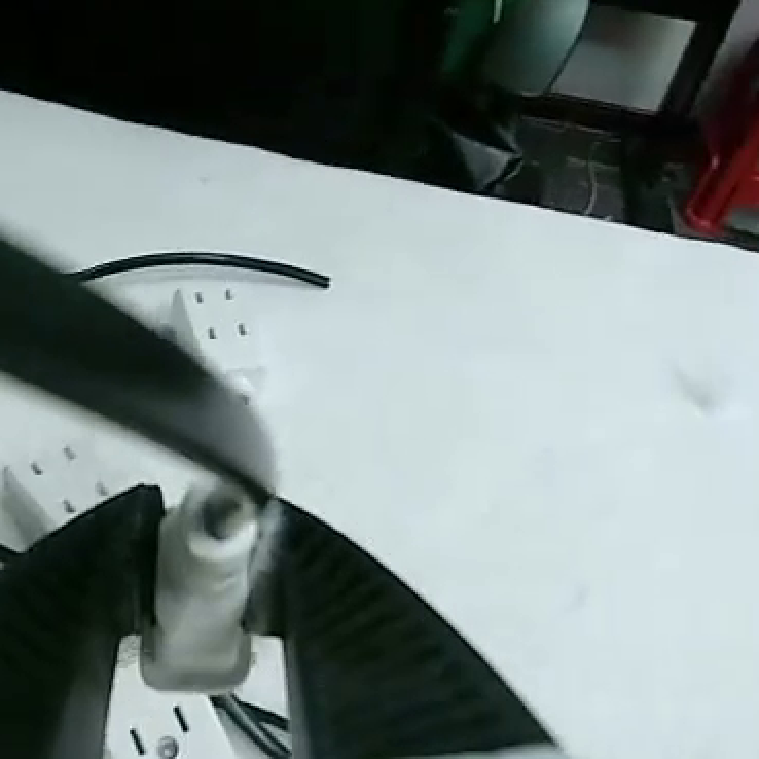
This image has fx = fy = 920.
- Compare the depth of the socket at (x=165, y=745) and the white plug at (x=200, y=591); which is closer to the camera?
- The white plug.
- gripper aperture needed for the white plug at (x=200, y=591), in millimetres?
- 12 mm.
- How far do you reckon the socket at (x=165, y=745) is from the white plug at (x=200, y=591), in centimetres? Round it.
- 13 cm.
